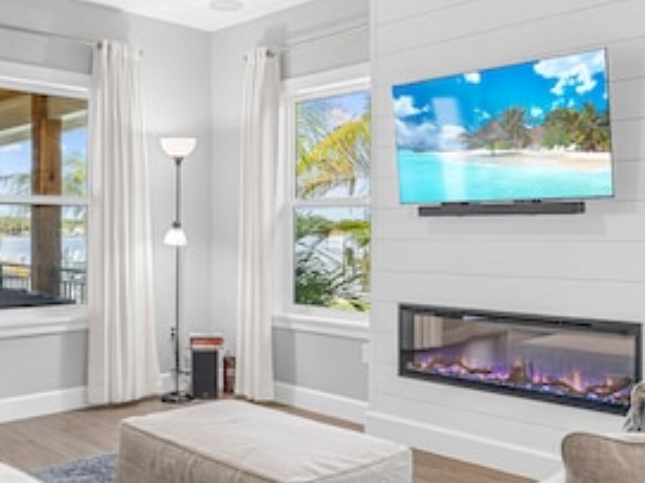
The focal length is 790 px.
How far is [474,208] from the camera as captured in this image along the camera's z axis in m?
3.93

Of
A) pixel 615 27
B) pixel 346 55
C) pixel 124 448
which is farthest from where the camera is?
pixel 346 55

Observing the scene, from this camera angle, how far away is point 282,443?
255cm

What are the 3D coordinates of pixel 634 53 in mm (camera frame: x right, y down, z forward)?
(1302, -793, 3455)

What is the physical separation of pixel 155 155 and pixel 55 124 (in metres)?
0.72

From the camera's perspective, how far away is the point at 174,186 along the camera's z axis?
18.0 ft

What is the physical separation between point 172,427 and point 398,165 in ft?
6.66

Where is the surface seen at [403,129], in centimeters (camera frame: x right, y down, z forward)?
(41, -58, 416)

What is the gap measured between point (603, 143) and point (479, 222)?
0.73m

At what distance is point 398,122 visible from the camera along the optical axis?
4.18m

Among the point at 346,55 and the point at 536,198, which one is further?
the point at 346,55

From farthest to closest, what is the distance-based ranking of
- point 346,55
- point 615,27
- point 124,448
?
point 346,55, point 615,27, point 124,448

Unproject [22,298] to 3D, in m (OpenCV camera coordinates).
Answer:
(-1.87, 0.36, 4.80)

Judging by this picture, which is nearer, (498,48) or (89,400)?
(498,48)

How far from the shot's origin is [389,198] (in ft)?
14.3

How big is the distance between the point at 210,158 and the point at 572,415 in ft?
10.2

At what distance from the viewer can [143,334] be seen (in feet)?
16.7

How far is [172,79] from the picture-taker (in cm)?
546

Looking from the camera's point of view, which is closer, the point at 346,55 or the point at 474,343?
the point at 474,343

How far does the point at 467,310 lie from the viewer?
157 inches

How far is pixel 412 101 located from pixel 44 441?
8.68 feet

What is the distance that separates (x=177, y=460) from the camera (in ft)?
8.28

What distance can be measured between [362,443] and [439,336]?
5.42 feet
